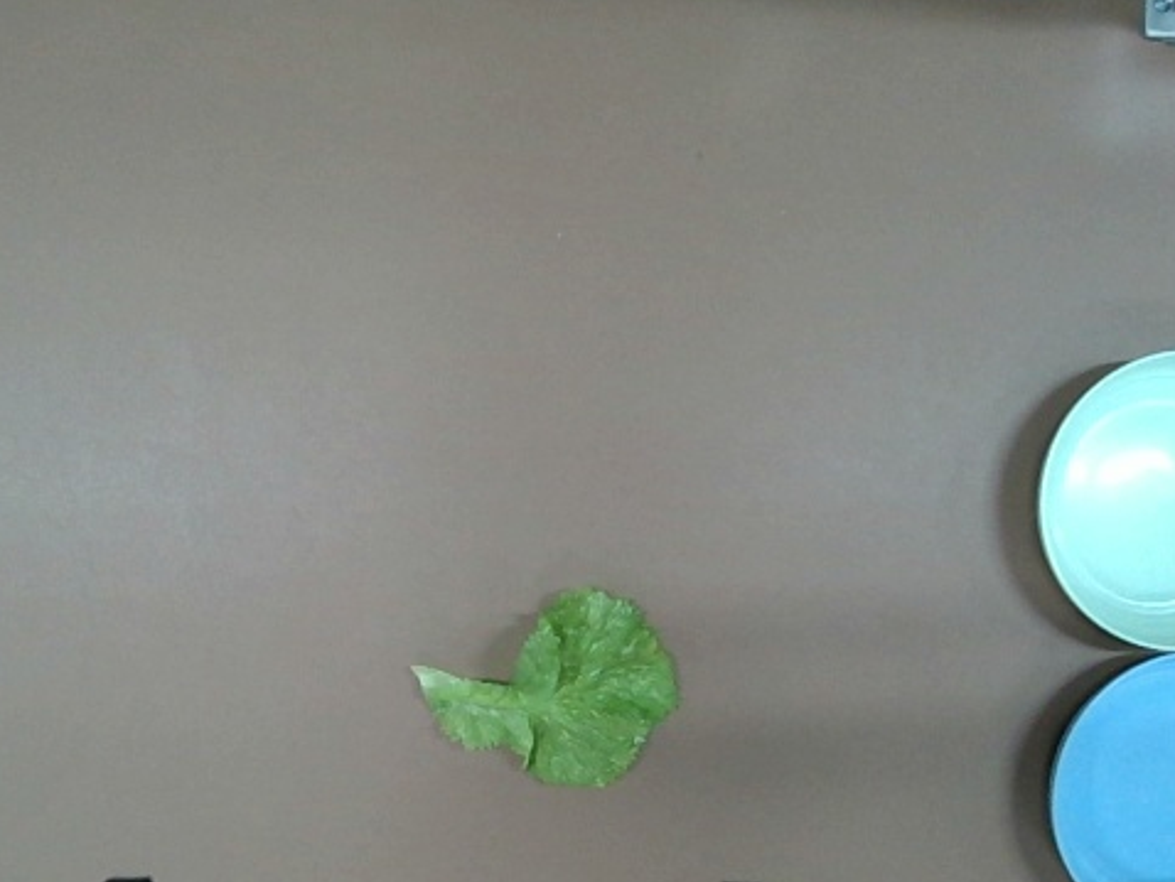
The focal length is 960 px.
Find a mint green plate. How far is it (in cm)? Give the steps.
Location: (1159, 475)
Opposite edges: (1156, 355), (1156, 647)
Apparent span = 647 - 355 = 292 px
Physical span ≈ 19.3 cm
Depth = focal length * physical span / apparent span = 960 * 19.3 / 292 = 63.5 cm
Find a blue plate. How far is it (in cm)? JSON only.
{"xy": [1163, 777], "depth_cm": 65.2}
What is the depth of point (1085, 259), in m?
0.638
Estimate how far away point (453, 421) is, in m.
0.624
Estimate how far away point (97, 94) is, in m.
0.602
